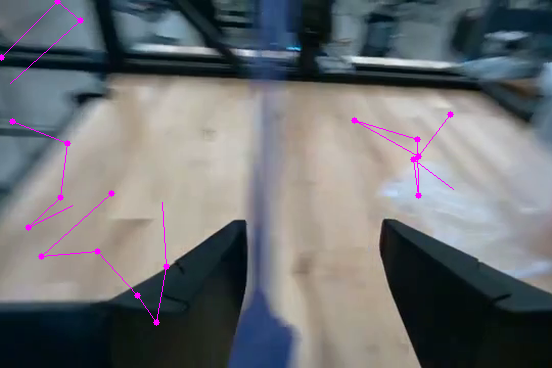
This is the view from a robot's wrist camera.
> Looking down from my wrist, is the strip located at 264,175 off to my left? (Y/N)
Y
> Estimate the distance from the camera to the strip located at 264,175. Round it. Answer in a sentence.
The strip located at 264,175 appears at a camera distance of 40 centimeters.
